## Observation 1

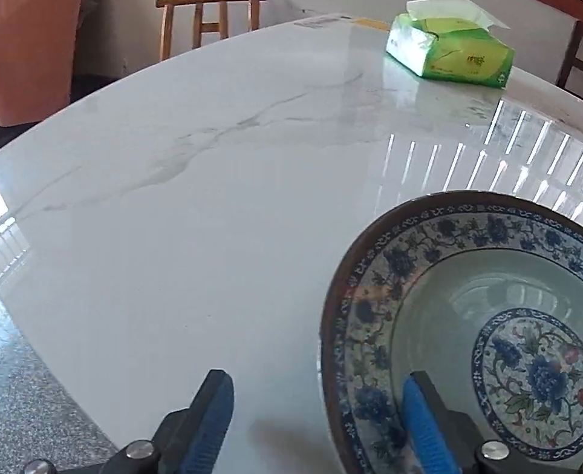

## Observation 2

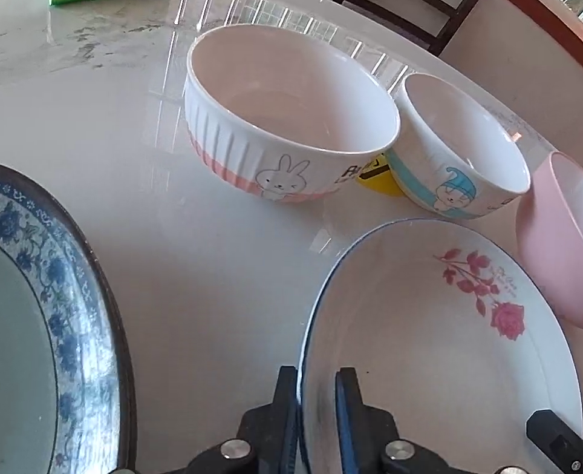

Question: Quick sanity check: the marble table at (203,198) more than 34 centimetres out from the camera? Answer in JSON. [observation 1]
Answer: {"value": false}

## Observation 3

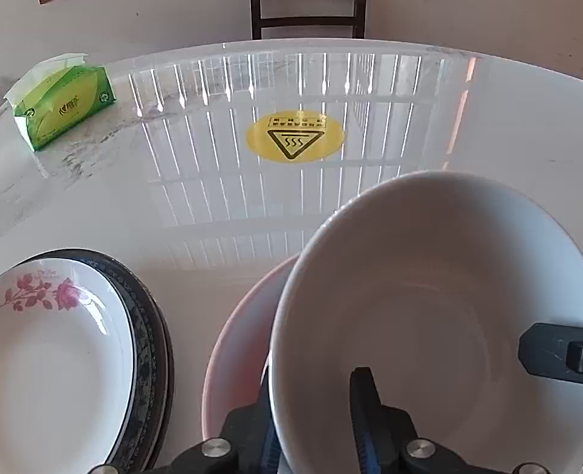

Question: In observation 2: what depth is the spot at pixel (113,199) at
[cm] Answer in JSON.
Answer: {"value_cm": 17.0}

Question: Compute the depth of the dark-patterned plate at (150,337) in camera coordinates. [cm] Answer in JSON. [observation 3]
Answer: {"value_cm": 18.4}

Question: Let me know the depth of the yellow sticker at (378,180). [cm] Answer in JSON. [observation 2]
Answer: {"value_cm": 25.1}

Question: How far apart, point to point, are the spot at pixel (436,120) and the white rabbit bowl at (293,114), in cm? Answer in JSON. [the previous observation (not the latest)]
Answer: {"value_cm": 11.7}

